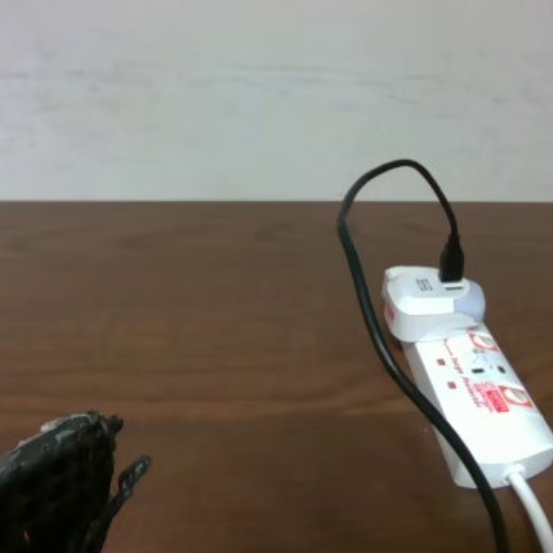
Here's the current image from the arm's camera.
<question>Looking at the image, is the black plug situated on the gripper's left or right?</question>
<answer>right</answer>
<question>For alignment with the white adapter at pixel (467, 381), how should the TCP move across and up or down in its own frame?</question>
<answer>3.0 inches to the right, 5.0 inches down</answer>
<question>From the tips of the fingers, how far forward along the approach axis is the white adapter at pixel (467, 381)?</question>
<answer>7.7 inches</answer>
